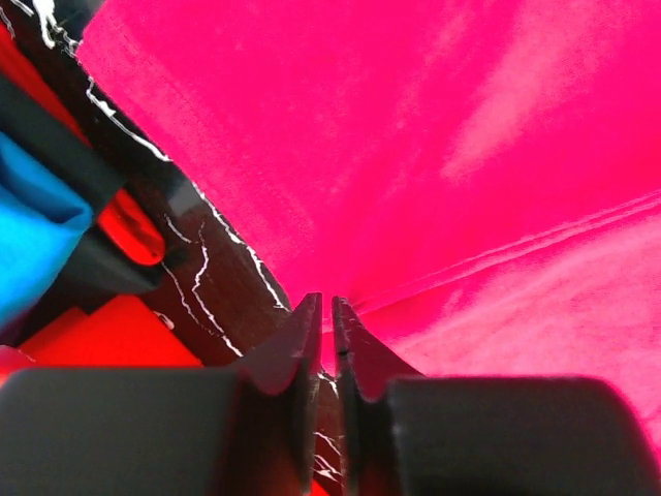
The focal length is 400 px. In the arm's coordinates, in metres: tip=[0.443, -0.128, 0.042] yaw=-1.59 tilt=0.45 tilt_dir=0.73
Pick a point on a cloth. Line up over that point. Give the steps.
Cloth: at (44, 217)
Where the gripper would land: (340, 279)
Error right in the picture ≈ -0.107 m
Error up in the picture ≈ 0.026 m
Picture right, in the arm's axes = (cos(yaw), sin(yaw)) = (cos(-1.59), sin(-1.59)) = (-0.019, -1.000)
Picture up, in the arm's axes = (-sin(yaw), cos(yaw)) = (1.000, -0.019)
Move = error right * picture right + error up * picture up = -0.107 * (-0.019, -1.000) + 0.026 * (1.000, -0.019) = (0.028, 0.107) m
Goal = tip + move = (0.443, -0.128) + (0.028, 0.107) = (0.471, -0.021) m
Distance to move = sqrt(0.028^2 + 0.107^2) = 0.111 m
Lined up to begin with (within 0.02 m)? 0.111 >= 0.02, so no
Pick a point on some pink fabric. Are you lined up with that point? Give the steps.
Pink fabric: at (441, 164)
Where the gripper would land: (340, 279)
Error right in the picture ≈ 0.032 m
Error up in the picture ≈ 0.050 m
Picture right, in the arm's axes = (cos(yaw), sin(yaw)) = (cos(-1.59), sin(-1.59)) = (-0.019, -1.000)
Picture up, in the arm's axes = (-sin(yaw), cos(yaw)) = (1.000, -0.019)
Move = error right * picture right + error up * picture up = 0.032 * (-0.019, -1.000) + 0.050 * (1.000, -0.019) = (0.049, -0.033) m
Goal = tip + move = (0.443, -0.128) + (0.049, -0.033) = (0.492, -0.161) m
Distance to move = sqrt(0.049^2 + (-0.033)^2) = 0.059 m
Lined up (within 0.02 m)? 0.059 >= 0.02, so no
